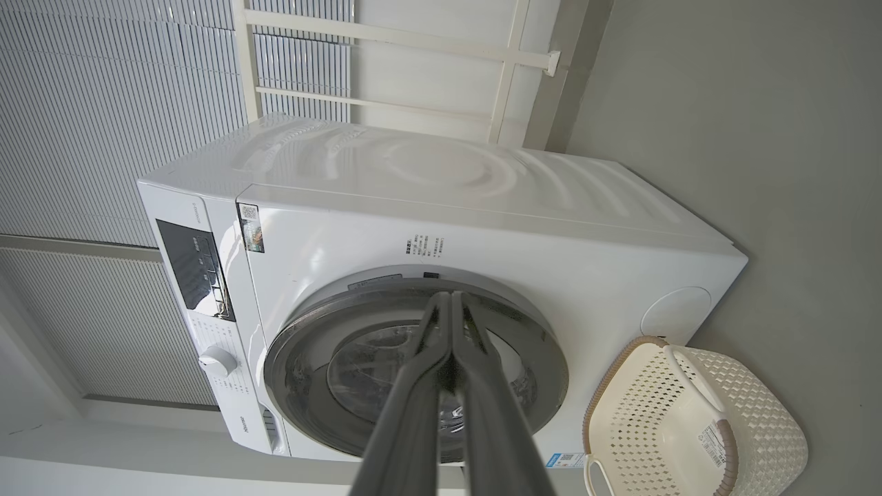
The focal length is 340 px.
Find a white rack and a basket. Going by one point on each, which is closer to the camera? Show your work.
White rack: pixel (413, 41), depth ≈ 110.7 cm
Basket: pixel (661, 427), depth ≈ 61.8 cm
Comparison: 61.8 < 110.7
Closer: basket
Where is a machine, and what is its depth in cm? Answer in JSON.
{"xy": [483, 226], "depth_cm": 43.0}
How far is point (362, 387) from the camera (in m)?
0.634
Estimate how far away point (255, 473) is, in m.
1.837
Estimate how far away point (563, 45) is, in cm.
106.8
